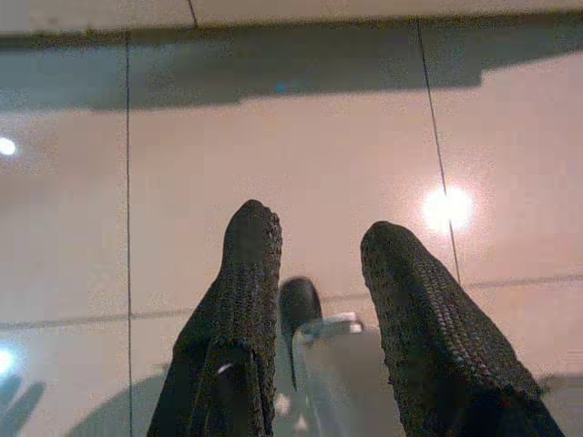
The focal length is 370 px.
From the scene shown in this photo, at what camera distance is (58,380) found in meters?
0.587

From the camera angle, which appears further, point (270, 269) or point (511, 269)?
point (511, 269)

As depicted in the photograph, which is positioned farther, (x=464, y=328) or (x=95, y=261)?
(x=95, y=261)

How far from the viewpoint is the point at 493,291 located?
0.643 metres

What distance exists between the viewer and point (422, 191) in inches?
25.99

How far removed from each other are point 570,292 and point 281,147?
56.5 cm

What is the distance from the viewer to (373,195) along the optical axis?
655 mm

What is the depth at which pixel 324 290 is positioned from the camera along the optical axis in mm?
614

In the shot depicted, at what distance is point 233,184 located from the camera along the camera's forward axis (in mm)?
643

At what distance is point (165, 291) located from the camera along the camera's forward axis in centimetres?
61.2

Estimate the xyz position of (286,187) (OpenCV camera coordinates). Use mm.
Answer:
(-14, -54, 645)

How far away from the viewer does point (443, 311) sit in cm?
6.6

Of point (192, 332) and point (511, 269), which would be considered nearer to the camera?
point (192, 332)

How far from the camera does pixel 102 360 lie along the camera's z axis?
0.592m

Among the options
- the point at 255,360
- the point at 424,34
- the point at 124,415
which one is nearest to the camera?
the point at 255,360

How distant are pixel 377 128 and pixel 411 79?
120 millimetres

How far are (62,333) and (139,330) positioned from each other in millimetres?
126

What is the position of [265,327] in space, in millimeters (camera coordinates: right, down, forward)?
(-5, 20, 68)

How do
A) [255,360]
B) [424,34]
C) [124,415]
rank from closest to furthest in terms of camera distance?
[255,360], [124,415], [424,34]

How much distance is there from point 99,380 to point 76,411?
5.7cm

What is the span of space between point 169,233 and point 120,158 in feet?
0.517

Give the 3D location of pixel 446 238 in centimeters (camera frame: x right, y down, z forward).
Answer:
(26.6, 3.5, 64.9)

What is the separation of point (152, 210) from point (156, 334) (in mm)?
204
